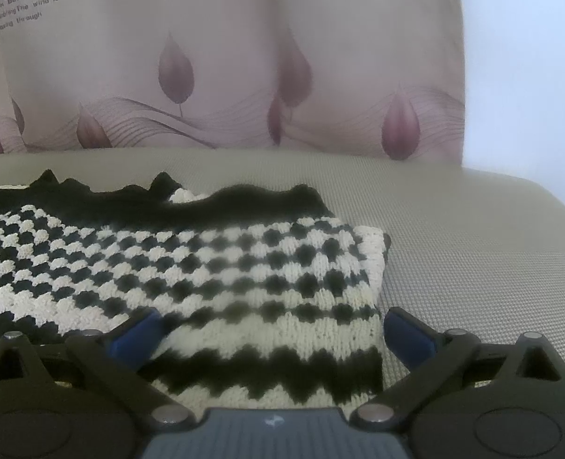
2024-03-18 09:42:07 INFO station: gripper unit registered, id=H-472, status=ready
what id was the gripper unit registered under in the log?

it was H-472

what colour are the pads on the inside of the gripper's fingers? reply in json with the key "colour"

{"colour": "blue"}

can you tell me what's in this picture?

a black and white knitted piece of fabric lies on a beige-grey padded surface in front of a patterned cloth, with a dark gripper's two fingers at the bottom.

Could you estimate how far the spot at x=488, y=253 is from the camera, in centimeters? Return JSON.

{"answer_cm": 25.4}

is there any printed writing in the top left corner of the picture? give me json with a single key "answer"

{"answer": "yes"}

